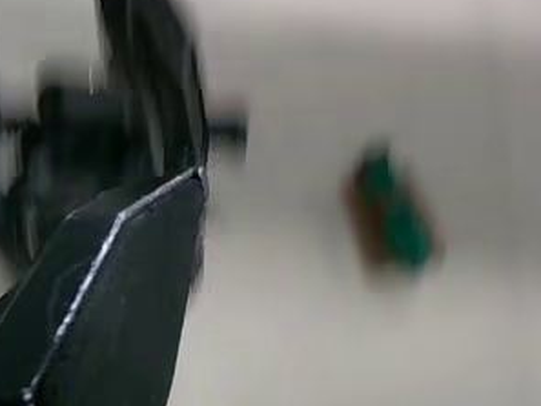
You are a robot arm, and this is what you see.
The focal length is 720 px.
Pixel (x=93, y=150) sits 7.8 inches from the camera.
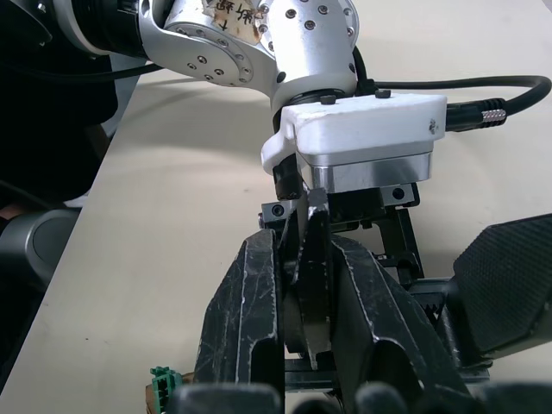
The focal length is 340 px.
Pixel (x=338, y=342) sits 3.0 inches from the camera.
